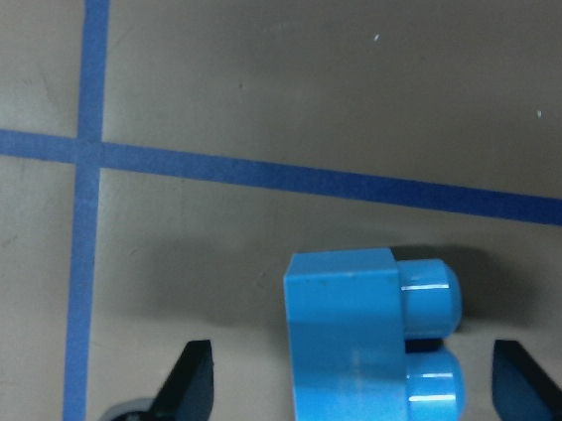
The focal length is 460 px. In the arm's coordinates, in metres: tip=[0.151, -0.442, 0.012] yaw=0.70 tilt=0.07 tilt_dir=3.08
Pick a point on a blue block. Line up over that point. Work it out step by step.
Blue block: at (355, 302)
Where the gripper would land: (356, 349)
Gap right in the image ≈ 0.000 m
Gap up in the image ≈ 0.021 m
Image right, in the arm's axes = (cos(yaw), sin(yaw)) = (cos(0.70), sin(0.70)) = (0.765, 0.644)
Image up, in the arm's axes = (-sin(yaw), cos(yaw)) = (-0.644, 0.765)
Move = gap right × image right + gap up × image up = 0.000 × (0.765, 0.644) + 0.021 × (-0.644, 0.765) = (-0.014, 0.016) m
Target = tip + move = (0.151, -0.442) + (-0.014, 0.016) = (0.137, -0.426) m
Length of the move = √((-0.014)² + 0.016²) = 0.021 m
Lined up before the move (within 0.02 m)? 0.021 ≥ 0.02, so no
